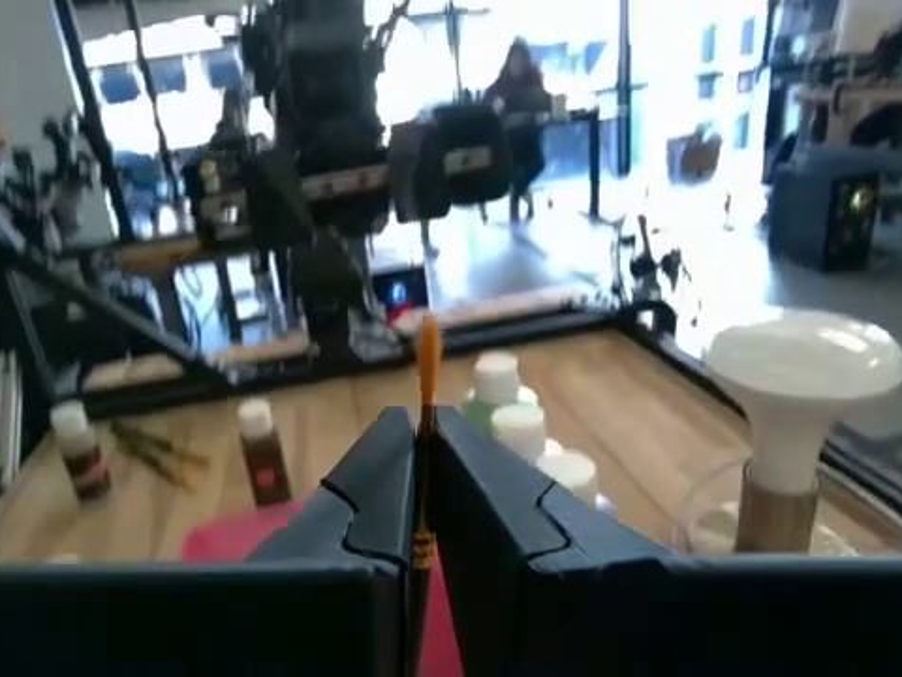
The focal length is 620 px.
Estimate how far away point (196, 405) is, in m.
0.76
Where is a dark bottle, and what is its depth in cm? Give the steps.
Position in the image: (83, 457)
Endpoints: (63, 402), (97, 496)
Size in pixels = √((97 − 63)² + (496 − 402)²) = 100 px
Actual size ≈ 9.3 cm
Distance from the camera = focal length × actual size / size in pixels = 620 × 9.3 / 100 = 57.7 cm
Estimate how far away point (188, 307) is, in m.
1.86
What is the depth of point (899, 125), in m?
3.00
